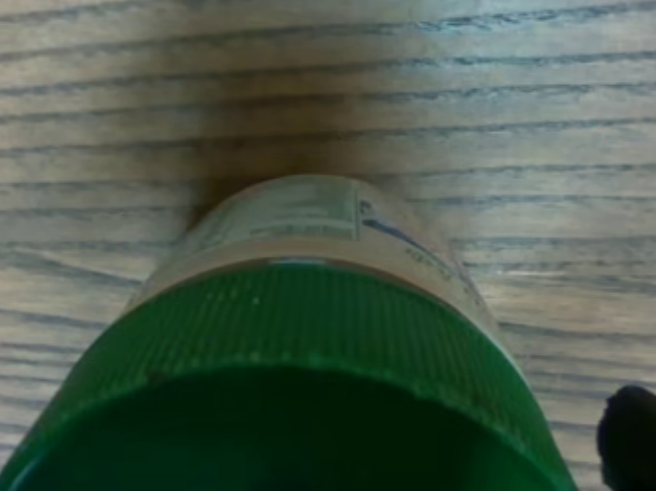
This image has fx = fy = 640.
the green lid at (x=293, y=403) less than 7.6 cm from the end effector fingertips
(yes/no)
Yes
